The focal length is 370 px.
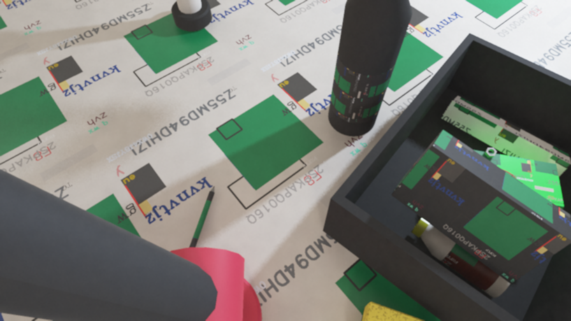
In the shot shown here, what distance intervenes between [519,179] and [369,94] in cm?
24.9

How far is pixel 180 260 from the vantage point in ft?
1.113

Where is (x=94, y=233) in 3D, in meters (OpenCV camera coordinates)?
(-0.124, 0.048, 0.240)

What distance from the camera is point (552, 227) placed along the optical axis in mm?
405

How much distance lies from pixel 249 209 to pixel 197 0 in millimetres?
468

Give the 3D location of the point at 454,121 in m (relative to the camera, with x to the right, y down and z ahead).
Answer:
(0.293, -0.067, 0.640)

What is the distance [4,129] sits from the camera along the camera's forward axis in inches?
26.52

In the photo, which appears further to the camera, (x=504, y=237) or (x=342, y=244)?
(x=342, y=244)

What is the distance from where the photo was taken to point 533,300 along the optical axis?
0.511m

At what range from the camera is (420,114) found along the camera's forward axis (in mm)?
615

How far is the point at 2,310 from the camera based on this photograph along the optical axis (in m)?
0.207

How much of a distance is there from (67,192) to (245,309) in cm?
36.1

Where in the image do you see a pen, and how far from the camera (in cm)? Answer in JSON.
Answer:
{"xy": [202, 218], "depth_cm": 57.4}

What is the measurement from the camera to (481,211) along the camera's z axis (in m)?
0.440

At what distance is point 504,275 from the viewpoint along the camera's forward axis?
0.455 m

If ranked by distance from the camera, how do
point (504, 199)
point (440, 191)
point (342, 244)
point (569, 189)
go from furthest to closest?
point (569, 189) > point (342, 244) > point (440, 191) > point (504, 199)

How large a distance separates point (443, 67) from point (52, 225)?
56.8cm

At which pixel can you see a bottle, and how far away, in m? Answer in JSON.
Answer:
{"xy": [460, 260], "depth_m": 0.503}

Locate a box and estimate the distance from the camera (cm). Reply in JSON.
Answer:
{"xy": [503, 134], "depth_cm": 60.4}

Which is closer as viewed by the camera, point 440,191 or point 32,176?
point 440,191
